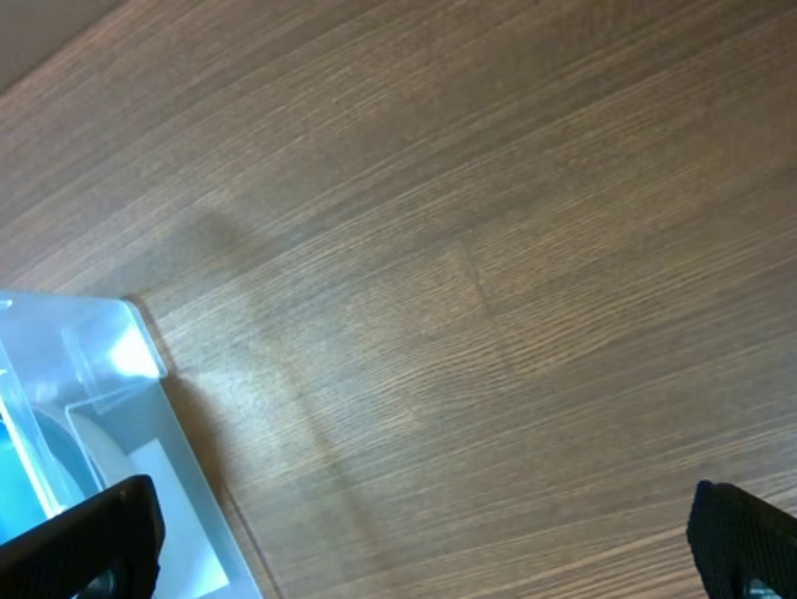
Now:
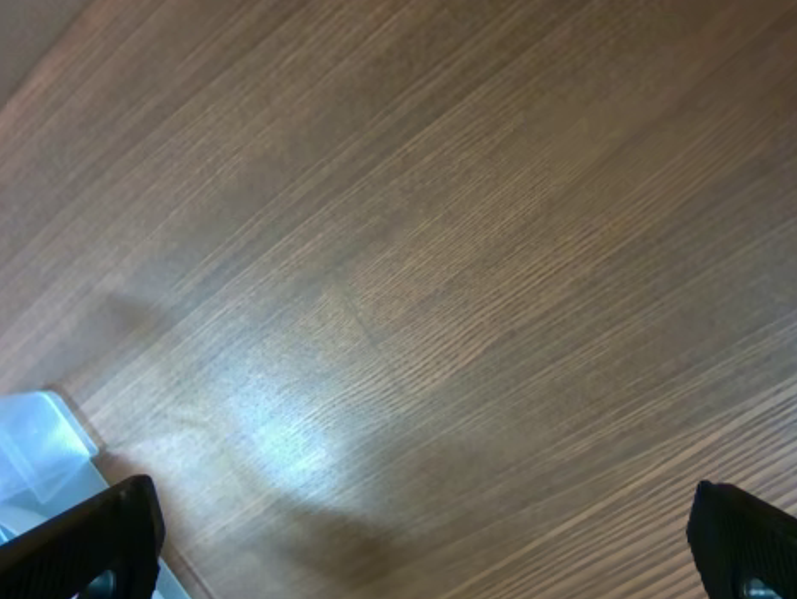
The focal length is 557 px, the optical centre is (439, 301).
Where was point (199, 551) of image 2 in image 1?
[253, 493]
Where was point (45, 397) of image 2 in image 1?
[120, 306]
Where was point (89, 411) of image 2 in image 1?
[165, 328]
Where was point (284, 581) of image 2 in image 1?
[340, 539]
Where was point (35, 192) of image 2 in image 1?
[151, 89]
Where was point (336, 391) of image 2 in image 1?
[437, 356]
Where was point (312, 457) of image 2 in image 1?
[397, 419]
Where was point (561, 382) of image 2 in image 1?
[684, 392]
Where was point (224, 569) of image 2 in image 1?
[277, 515]
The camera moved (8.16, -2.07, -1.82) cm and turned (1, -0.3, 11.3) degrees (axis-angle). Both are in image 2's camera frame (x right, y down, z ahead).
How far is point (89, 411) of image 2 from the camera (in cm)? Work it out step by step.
Same point in image 1: (165, 328)
Lens distortion: small
Without the rotation = (165, 328) rotated by (-1, 0.3, -11.3) degrees = (180, 390)
Disparity in x = 180 - 89 = 91 px
Pixels from centre = 180 - 439 = -259 px
Depth = (focal length × move right - pixels from centre × move ahead) / disparity = (557 × 8.16 - (-259) × (-1.82)) / 91 = (4545.12 - 471.38) / 91 = 4073.74 / 91 = 44.8 cm
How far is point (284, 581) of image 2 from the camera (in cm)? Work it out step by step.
Same point in image 1: (340, 539)
Lens distortion: small
Without the rotation = (340, 539) rotated by (-1, 0.3, -11.3) degrees = (392, 565)
Disparity in x = 392 - 284 = 108 px
Pixels from centre = 392 - 439 = -47 px
Depth = (focal length × move right - pixels from centre × move ahead) / disparity = (557 × 8.16 - (-47) × (-1.82)) / 108 = (4545.12 - 85.54) / 108 = 4459.58 / 108 = 41.3 cm
